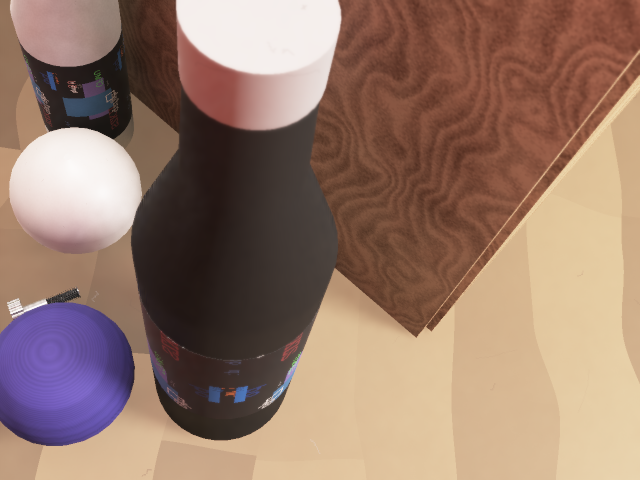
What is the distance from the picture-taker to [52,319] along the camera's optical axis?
288mm

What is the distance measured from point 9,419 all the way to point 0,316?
0.071 m

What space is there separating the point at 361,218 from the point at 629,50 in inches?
6.18

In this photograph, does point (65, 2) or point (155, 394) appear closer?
point (65, 2)

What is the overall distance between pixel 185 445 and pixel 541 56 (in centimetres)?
21.9

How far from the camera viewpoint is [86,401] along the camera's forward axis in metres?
0.282

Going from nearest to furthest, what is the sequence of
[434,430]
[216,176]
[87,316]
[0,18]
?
[216,176] → [87,316] → [434,430] → [0,18]

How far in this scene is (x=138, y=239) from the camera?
208mm

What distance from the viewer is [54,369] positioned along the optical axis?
10.90 inches

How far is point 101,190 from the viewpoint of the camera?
0.318 m

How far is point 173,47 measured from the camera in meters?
0.337

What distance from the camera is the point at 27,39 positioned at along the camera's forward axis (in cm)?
30.5

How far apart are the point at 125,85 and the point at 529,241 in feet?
0.716

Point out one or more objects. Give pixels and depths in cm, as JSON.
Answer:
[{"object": "bottle", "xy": [238, 214], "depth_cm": 17.5}]

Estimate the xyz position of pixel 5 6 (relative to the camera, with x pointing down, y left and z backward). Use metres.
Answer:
(-0.129, 0.173, -0.416)

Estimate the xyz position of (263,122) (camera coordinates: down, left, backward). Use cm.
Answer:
(-2.2, 1.1, -14.4)

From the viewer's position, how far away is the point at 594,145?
0.432 meters

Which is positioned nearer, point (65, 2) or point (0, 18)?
point (65, 2)
